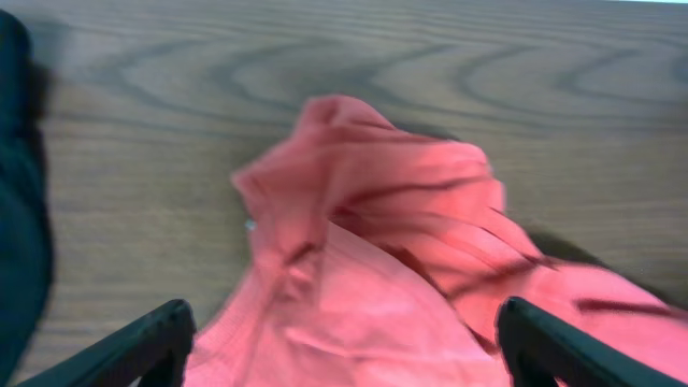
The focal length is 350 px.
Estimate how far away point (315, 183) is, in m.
0.230
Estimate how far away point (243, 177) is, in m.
0.237
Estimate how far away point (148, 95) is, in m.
0.266
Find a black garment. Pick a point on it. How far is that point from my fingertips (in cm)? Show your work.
Where the fingertips would meet: pixel (343, 317), depth ≈ 9.5 cm
Black garment: pixel (25, 235), depth ≈ 21.8 cm
Forward = object depth − fingertip depth = 21.8 − 9.5 = 12.3 cm
Right of the fingertips ≈ -20.2 cm
Down from the fingertips ≈ -0.7 cm
Straight-line distance = √(forward² + right² + down²) = √(12.3² + (-20.2)² + (-0.7)²) = 23.7 cm
